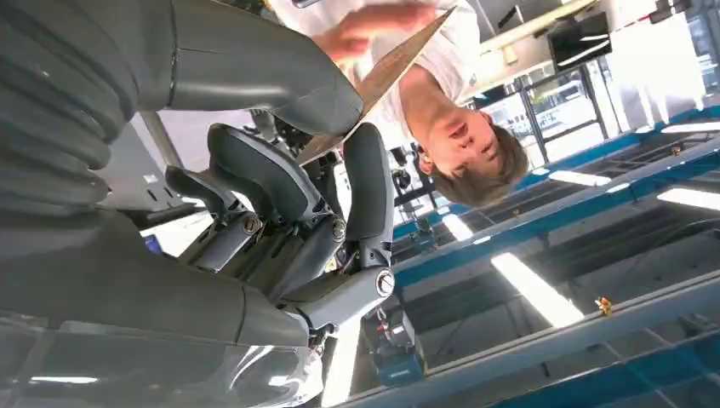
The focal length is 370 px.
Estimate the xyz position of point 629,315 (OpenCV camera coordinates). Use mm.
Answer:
(1608, 667, 2166)

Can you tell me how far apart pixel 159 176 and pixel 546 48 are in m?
2.759

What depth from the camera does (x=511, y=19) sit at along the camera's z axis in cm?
246.4

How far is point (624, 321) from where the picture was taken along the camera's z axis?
2.171 metres

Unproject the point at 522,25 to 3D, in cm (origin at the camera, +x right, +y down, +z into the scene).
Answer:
(106.2, -117.2, 240.2)

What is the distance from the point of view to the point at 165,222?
126.8 cm

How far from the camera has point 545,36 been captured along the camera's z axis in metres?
2.717

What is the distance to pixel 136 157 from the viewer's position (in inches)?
50.05

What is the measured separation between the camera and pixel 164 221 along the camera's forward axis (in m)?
1.268

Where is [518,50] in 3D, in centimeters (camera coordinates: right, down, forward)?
(118.6, -114.6, 274.2)

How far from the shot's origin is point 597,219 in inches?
157.76

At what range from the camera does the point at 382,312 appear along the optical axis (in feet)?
7.833

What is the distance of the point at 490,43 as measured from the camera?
8.023ft
